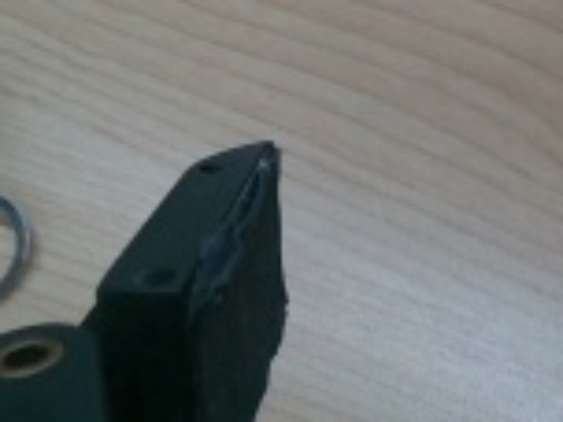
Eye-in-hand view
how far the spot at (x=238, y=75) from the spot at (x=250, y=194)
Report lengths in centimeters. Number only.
12.5

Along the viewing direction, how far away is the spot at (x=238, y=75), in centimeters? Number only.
21.1

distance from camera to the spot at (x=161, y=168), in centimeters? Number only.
20.1

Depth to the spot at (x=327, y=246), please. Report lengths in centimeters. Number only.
18.2

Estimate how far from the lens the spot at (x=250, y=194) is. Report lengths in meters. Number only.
0.091

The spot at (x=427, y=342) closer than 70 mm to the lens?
No

